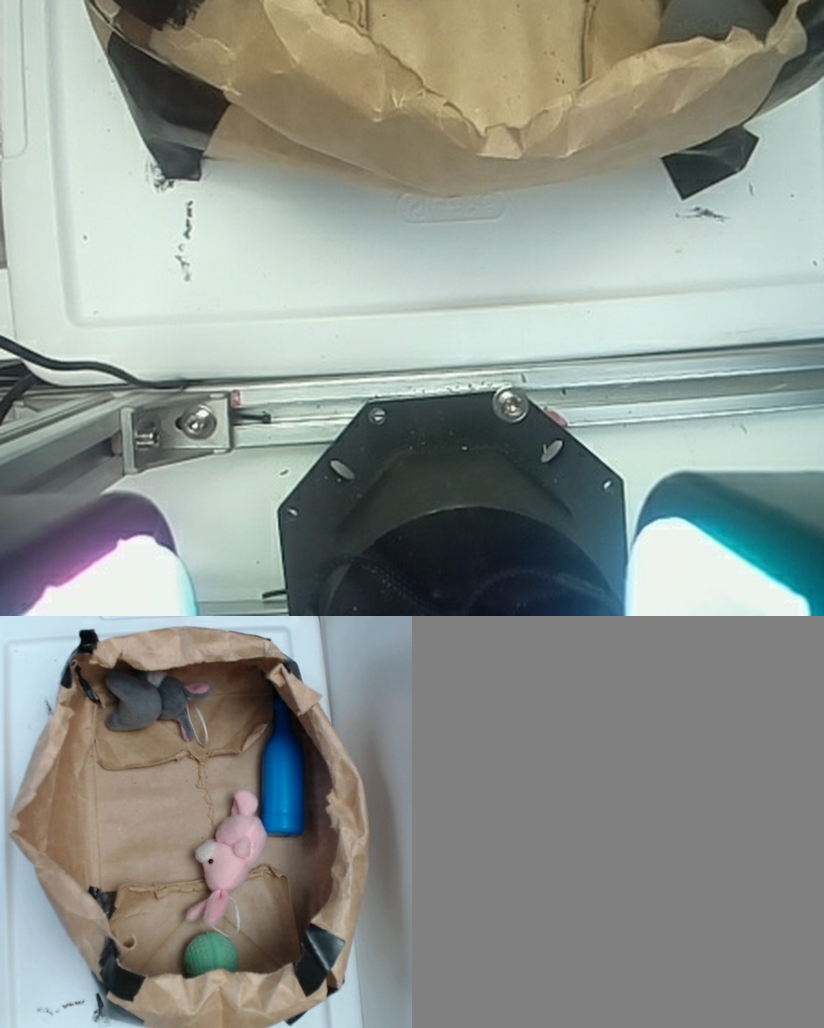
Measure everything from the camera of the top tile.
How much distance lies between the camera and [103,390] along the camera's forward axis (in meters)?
0.36

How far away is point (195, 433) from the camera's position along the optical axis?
1.132ft

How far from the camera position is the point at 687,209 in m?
0.34

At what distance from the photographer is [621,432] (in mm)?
353

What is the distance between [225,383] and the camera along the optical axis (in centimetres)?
35.1

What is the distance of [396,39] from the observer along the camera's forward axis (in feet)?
0.98
